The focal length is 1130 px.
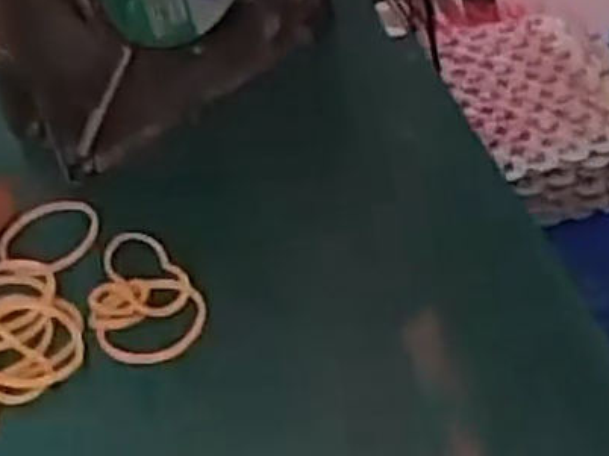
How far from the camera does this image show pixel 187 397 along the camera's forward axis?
0.311 metres

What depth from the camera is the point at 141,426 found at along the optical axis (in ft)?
1.005

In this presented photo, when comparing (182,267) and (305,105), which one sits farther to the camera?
(305,105)

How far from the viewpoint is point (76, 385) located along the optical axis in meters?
0.315

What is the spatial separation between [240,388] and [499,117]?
75.9cm

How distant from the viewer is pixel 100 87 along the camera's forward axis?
14.67 inches

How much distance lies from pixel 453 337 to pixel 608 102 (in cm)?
77.4

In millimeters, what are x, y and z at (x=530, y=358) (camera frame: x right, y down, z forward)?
(59, 34, 294)

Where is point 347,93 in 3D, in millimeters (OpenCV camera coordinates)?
(15, -48, 400)

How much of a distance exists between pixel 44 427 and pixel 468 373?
0.370 ft

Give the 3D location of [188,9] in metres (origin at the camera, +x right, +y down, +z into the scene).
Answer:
(-0.039, -0.073, 0.376)

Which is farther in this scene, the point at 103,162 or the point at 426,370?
the point at 103,162

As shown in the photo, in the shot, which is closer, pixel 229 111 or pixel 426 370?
pixel 426 370

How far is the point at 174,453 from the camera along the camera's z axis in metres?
0.298

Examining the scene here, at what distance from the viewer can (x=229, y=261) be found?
345 mm

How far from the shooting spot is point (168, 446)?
300 millimetres

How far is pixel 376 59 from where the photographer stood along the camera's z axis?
414mm

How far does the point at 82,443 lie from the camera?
0.304 metres

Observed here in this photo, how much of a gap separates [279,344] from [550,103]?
76.2 cm

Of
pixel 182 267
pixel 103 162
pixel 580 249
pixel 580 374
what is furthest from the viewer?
pixel 580 249

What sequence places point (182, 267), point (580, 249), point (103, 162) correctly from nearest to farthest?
point (182, 267) < point (103, 162) < point (580, 249)

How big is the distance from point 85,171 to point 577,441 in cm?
18.9

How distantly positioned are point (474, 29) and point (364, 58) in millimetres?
737
